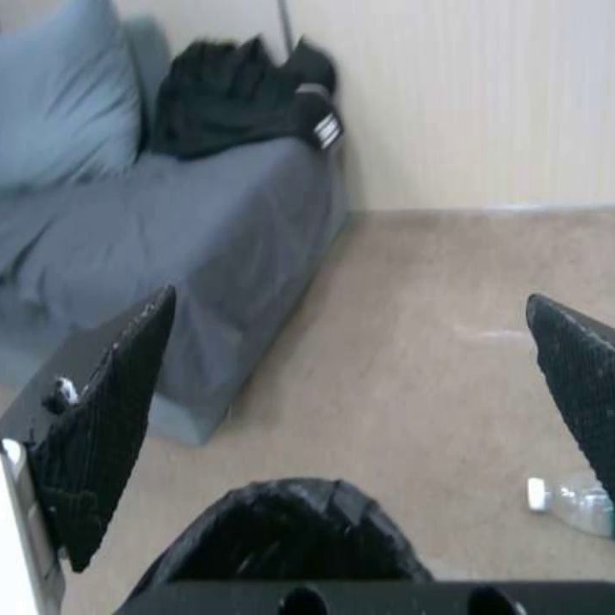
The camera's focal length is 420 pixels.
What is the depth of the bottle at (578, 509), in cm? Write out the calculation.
True size ≈ 5.9 cm
Opposite edges: (573, 527), (588, 481)
Size in pixels = √((588 − 573)² + (527 − 481)²) = 48 px
Depth = focal length × true size ÷ size in pixels = 420 × 5.9 ÷ 48 = 51.6 cm
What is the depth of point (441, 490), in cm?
60.7
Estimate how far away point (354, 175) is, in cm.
124.3
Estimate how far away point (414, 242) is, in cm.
109.3
